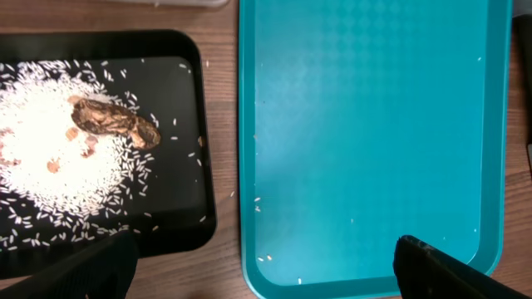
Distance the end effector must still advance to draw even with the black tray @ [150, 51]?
About 19.0 centimetres
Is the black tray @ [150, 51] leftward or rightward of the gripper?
Left
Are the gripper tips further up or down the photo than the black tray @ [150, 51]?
Down
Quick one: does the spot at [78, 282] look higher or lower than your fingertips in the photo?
Lower
